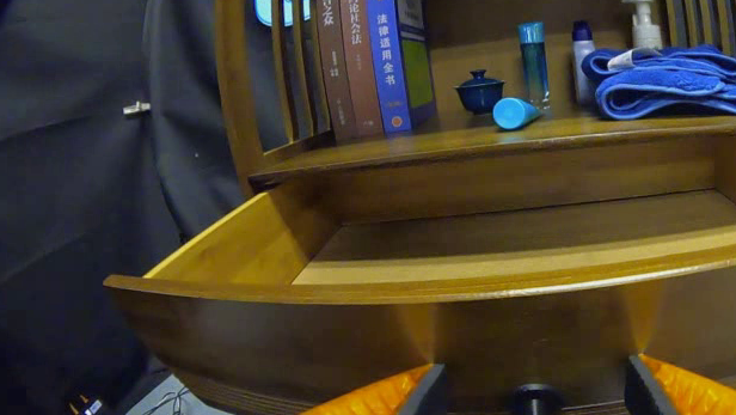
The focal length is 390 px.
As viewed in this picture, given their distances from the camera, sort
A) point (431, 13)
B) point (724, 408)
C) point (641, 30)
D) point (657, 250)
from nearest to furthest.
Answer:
point (724, 408), point (657, 250), point (641, 30), point (431, 13)

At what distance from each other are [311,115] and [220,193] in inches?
35.27

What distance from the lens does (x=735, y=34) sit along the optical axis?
23.9 cm

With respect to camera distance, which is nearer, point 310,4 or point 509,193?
point 509,193

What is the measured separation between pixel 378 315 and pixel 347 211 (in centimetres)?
36.8

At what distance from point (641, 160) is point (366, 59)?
0.37 meters

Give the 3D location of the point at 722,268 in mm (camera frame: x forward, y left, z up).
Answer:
(84, -108, -24)

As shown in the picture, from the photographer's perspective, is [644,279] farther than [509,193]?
No

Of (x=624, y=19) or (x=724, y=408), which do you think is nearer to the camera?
(x=724, y=408)

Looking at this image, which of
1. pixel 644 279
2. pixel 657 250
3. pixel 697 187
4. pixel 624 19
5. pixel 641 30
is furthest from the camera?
pixel 624 19

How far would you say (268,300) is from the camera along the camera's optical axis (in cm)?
15.4

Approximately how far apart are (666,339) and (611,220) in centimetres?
27.8

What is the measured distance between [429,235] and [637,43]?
1.393ft

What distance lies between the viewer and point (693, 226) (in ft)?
0.89

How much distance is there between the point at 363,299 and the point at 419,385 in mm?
39

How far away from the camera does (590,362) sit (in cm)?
11.3

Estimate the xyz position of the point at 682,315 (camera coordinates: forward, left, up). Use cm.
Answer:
(9.5, -10.0, -4.4)

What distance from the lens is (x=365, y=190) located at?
18.71 inches

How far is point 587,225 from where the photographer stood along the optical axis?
0.34m

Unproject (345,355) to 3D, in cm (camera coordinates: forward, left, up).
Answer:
(15.0, 1.4, -6.7)

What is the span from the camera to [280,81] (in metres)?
0.45

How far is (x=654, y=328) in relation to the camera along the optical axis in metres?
0.10

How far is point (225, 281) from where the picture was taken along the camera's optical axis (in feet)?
1.00
